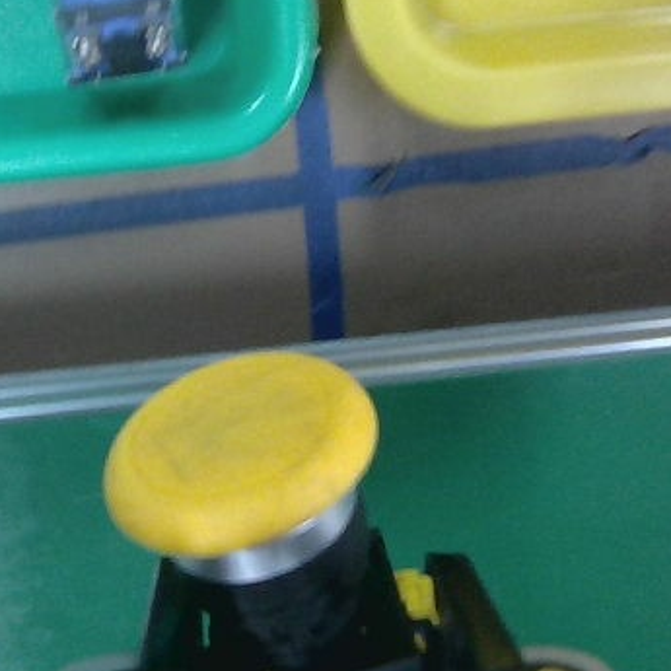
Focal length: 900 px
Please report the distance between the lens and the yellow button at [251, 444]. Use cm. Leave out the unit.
14.5
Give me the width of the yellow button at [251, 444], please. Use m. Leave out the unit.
0.045
